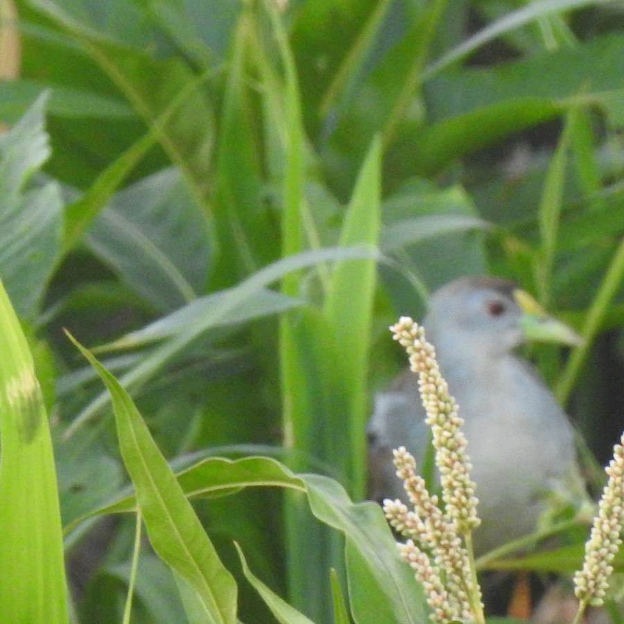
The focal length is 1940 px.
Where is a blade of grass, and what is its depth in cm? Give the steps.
Position in the image: (356, 315)
Opposite edges: (349, 490), (376, 138)
Span in the image = √((376 - 349)² + (490 - 138)²) = 353 px
Real span ≈ 14.0 cm
Distance = focal length · real span / span in the image = 1940 · 14.0 / 353 = 76.9 cm
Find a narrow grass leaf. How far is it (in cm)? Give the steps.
Position in the image: (213, 320)
Opposite edges: (64, 435), (371, 250)
Span in the image = √((371 - 64)² + (435 - 250)²) = 358 px
Real span ≈ 13.2 cm
Distance = focal length · real span / span in the image = 1940 · 13.2 / 358 = 71.5 cm
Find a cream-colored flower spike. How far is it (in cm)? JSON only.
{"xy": [607, 521], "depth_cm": 53.5}
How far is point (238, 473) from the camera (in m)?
0.60
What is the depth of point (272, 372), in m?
0.88
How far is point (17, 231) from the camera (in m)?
0.75
